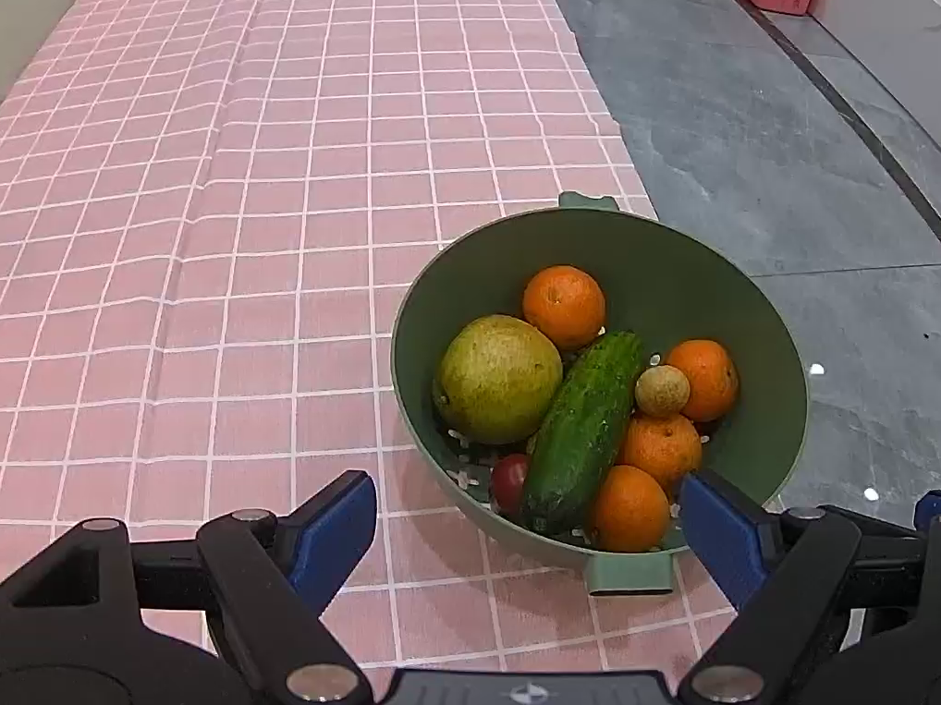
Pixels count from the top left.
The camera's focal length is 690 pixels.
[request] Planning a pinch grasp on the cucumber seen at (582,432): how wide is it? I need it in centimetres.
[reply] roughly 3.6 centimetres
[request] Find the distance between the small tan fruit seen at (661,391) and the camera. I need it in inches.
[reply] Close to 13.1 inches.
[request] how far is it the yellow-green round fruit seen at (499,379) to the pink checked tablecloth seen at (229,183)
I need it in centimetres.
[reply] It comes to 29.4 centimetres.
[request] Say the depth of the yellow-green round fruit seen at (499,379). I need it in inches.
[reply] Looks like 12.8 inches.
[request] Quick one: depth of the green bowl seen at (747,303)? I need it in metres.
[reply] Estimated at 0.356 metres.
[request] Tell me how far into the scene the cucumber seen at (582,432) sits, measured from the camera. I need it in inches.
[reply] That's 11.8 inches.
